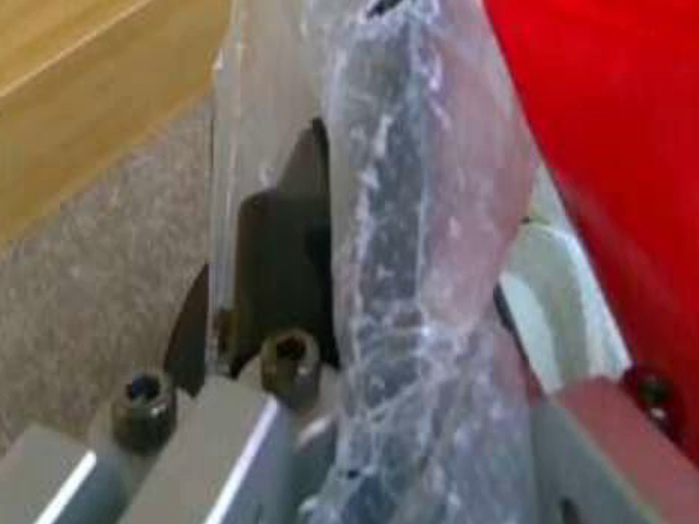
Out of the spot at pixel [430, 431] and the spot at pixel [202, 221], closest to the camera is the spot at pixel [430, 431].
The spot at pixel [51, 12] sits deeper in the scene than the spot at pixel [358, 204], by 184mm.
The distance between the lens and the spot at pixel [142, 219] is 346mm.
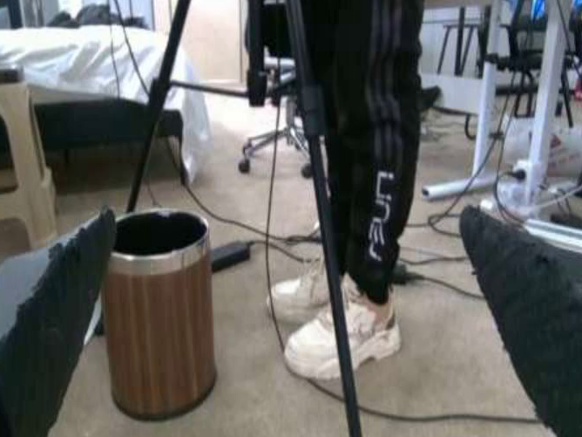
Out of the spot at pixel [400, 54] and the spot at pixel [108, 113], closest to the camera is the spot at pixel [400, 54].
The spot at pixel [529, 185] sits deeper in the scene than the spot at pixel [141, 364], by 901mm.
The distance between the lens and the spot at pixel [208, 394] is 837mm.
